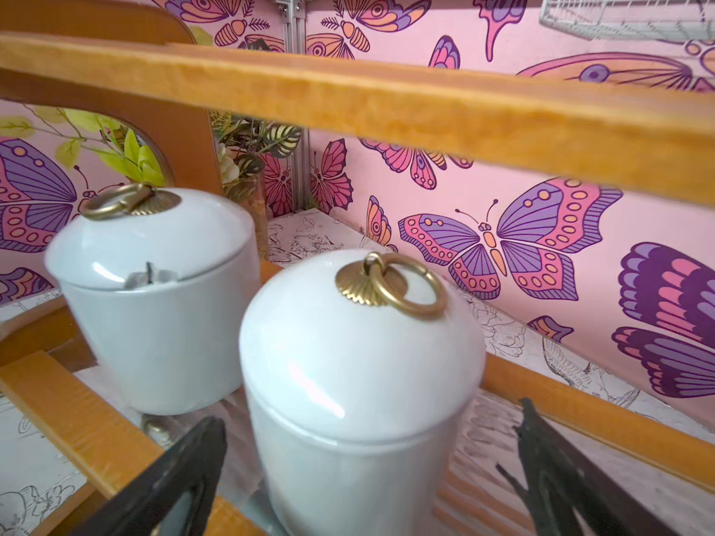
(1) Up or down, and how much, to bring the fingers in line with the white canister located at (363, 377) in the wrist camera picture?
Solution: up by 1.2 inches
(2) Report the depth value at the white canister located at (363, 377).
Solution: approximately 2.9 inches
